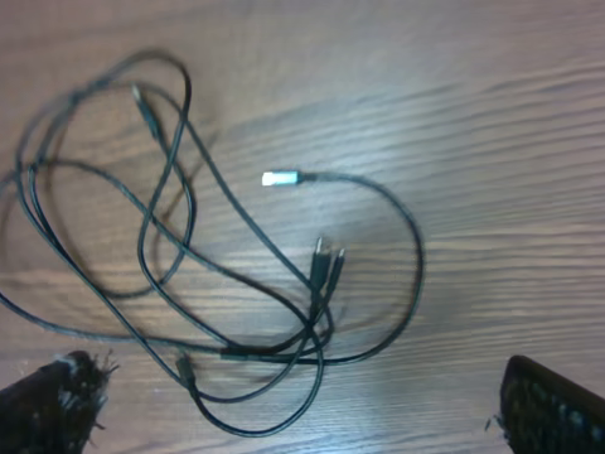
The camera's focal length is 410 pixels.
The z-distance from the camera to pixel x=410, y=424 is 34.0 cm.
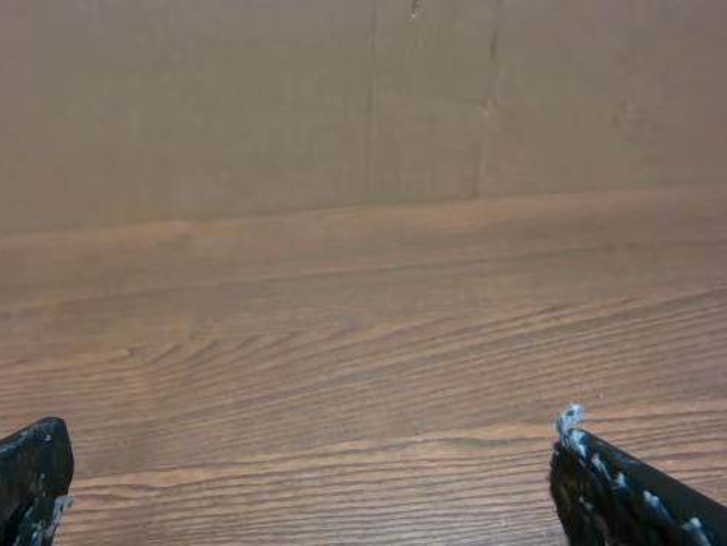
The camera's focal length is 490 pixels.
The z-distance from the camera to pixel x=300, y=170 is 60.1 cm.
